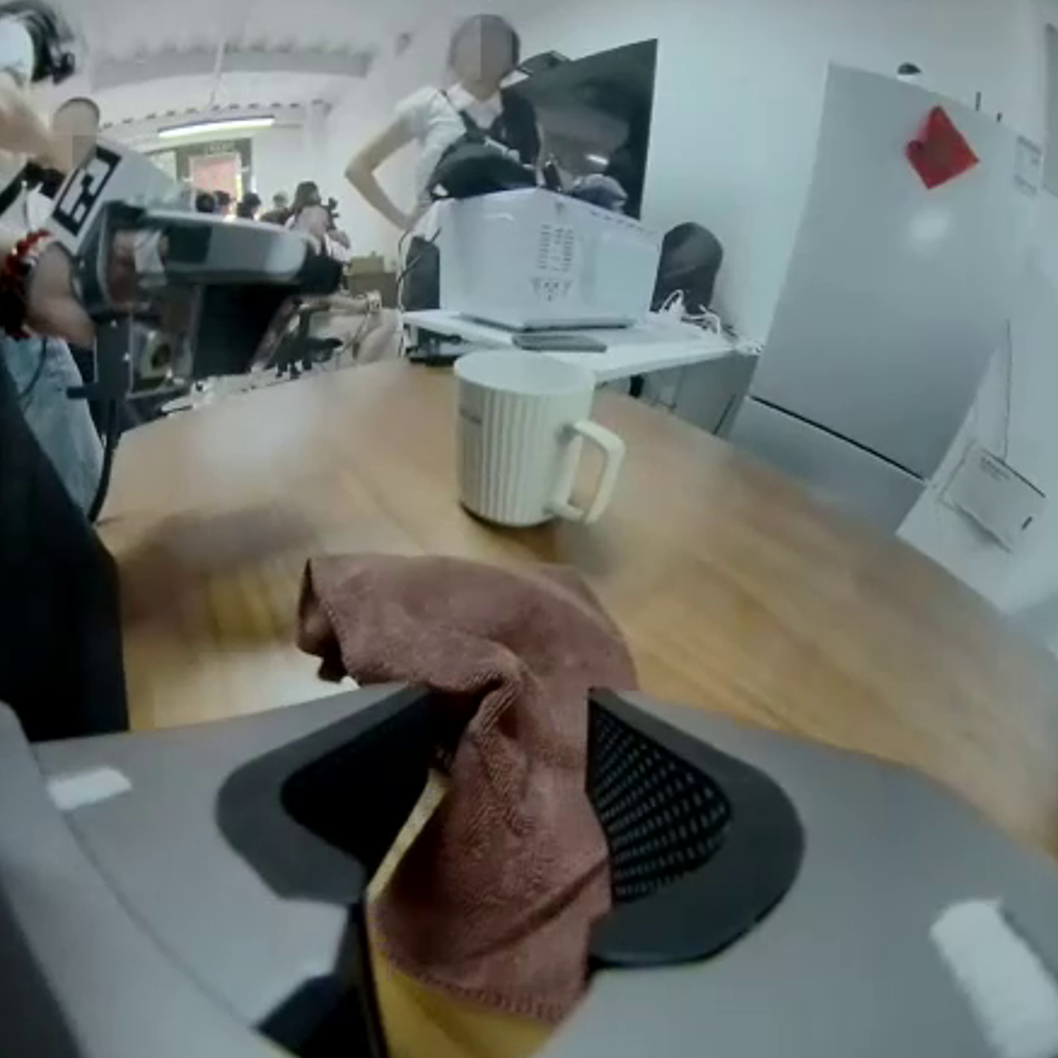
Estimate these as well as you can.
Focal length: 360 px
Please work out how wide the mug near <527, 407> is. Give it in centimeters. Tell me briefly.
Probably around 9.3 cm.
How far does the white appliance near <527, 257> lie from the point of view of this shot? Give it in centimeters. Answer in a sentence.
I'd say 57.6 cm.
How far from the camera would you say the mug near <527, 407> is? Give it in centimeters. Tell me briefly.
19.7 cm or so.
